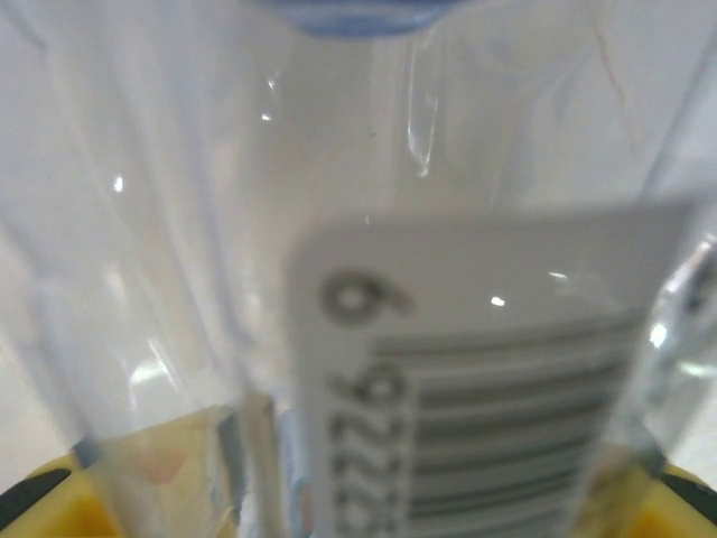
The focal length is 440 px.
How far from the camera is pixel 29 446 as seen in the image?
234 millimetres
